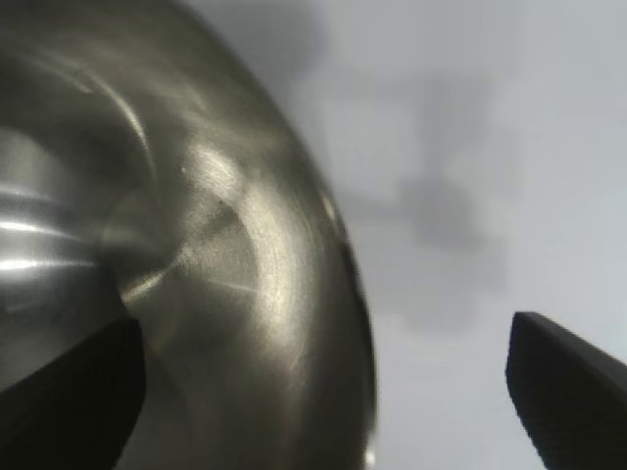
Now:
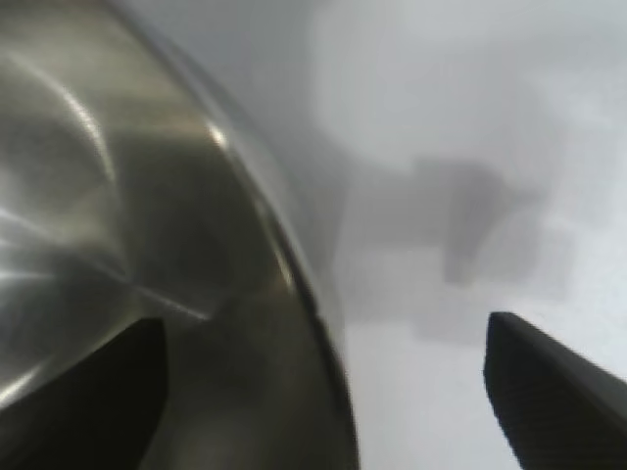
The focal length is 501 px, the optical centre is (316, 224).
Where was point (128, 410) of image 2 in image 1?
on the gripper
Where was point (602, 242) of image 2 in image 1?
[289, 241]
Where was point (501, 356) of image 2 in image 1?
on the gripper
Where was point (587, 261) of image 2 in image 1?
[285, 256]
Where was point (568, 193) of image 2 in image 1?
[262, 214]
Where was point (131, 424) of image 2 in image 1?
on the gripper
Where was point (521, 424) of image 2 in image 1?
on the gripper
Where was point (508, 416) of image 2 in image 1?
on the gripper
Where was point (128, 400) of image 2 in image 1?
on the gripper
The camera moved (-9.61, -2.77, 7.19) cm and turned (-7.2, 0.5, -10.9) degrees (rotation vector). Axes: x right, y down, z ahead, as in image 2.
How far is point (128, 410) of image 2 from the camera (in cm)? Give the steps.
In image 1: it moves with the camera, so can't triangulate
Depth by eye: about 10.0 cm
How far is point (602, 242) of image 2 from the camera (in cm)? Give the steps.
In image 1: (289, 241)
Lens distortion: small
With the camera's turn undone = (289, 241) rotated by (7.2, -0.5, 10.9) degrees = (288, 172)
Parallax in x = 288 - 602 = -314 px
Pixels from centre = 288 - 316 = -28 px
Depth = (focal length * move right - pixels from centre * move ahead) / parallax = (501 * (-9.61) - (-28) * 7.19) / (-314) = (-4814.61 - (-201.32)) / (-314) = -4613.29 / (-314) = 14.7 cm
